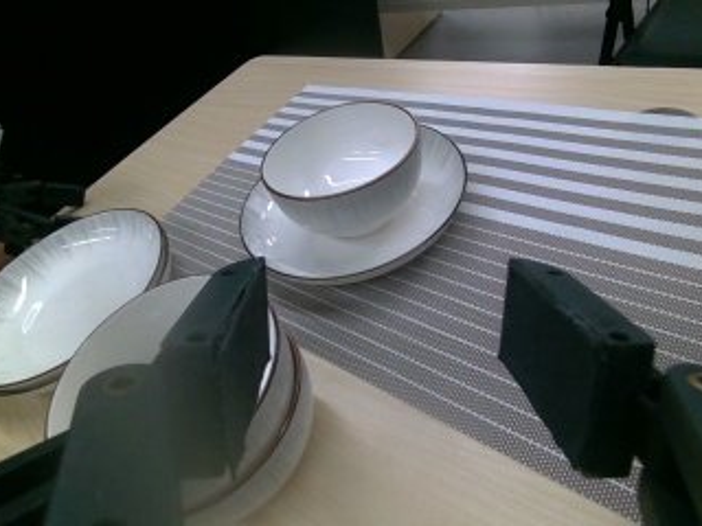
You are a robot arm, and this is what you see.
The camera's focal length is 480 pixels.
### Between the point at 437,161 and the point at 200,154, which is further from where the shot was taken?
the point at 200,154

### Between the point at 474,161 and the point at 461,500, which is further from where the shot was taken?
the point at 474,161

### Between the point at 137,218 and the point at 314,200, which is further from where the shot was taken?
the point at 137,218

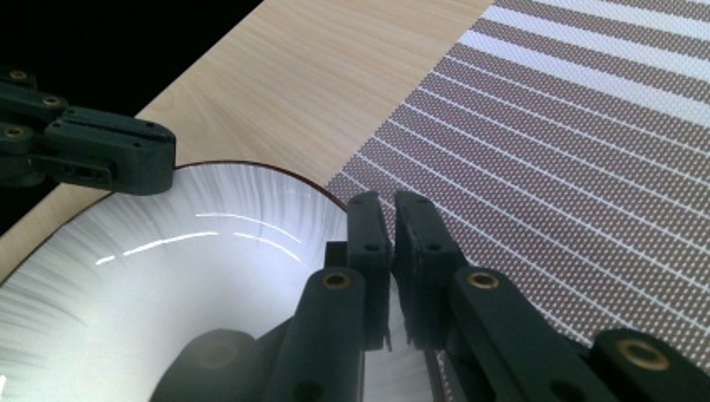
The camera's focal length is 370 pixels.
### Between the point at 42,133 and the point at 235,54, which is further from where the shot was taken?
the point at 235,54

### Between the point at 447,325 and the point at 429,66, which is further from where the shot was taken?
the point at 429,66

